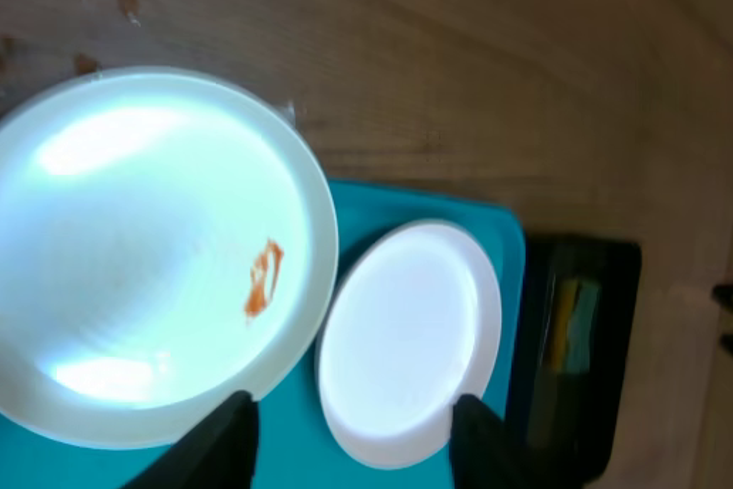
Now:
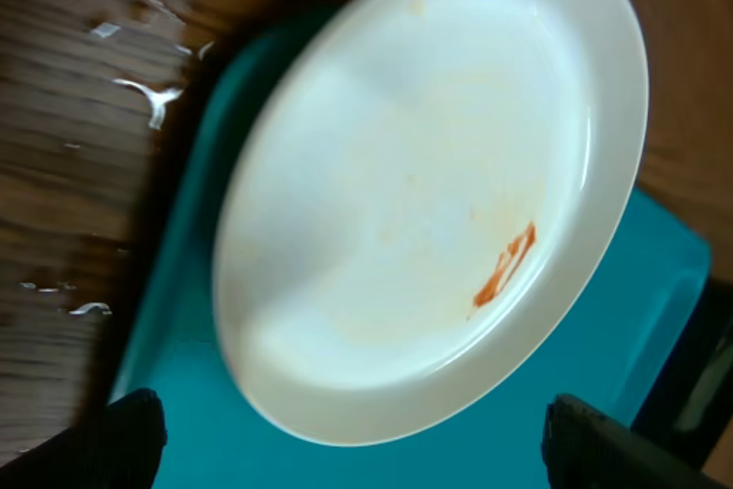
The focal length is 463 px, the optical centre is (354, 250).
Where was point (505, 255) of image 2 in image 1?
[255, 271]
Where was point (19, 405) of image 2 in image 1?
out of view
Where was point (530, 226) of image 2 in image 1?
[270, 243]
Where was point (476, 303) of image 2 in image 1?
[250, 313]
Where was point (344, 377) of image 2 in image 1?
[144, 395]
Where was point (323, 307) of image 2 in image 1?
[95, 346]
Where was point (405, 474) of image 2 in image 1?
[259, 467]
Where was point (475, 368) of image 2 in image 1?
[271, 364]
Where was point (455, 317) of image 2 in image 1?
[235, 327]
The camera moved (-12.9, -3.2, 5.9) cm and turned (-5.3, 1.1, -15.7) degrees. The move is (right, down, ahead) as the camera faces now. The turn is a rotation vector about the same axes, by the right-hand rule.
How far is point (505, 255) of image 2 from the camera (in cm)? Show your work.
In image 1: (255, 271)
Lens distortion: small
With the camera's turn undone = (255, 271) rotated by (5.3, -1.1, 15.7) degrees = (249, 200)
Disparity in x = 249 − 505 = -256 px
Pixels from centre = 249 − 354 = -105 px
Depth = (focal length × move right − pixels from centre × move ahead) / disparity = (463 × (-12.9) − (-105) × 5.9) / (-256) = (-5972.7 − (-619.5)) / (-256) = -5353.2 / (-256) = 20.9 cm
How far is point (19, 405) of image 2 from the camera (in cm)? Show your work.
In image 1: out of view, so can't triangulate
Depth ≈ 13.3 cm
